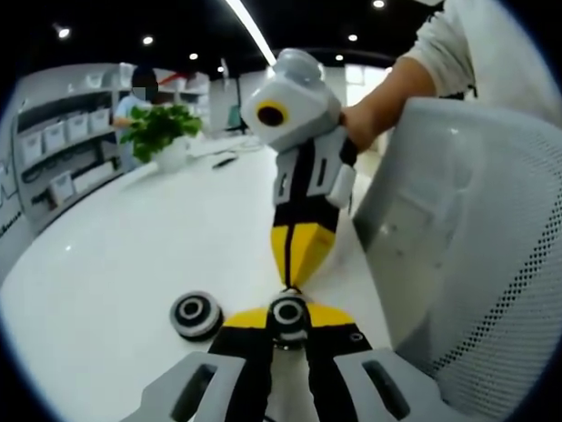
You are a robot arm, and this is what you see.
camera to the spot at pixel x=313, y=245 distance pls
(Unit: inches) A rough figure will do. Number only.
5
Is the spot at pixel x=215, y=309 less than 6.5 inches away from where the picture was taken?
Yes
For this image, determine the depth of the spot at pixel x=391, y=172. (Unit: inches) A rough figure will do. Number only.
9
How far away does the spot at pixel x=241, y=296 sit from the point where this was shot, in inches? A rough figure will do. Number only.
6
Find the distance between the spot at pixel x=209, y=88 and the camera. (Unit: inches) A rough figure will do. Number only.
157
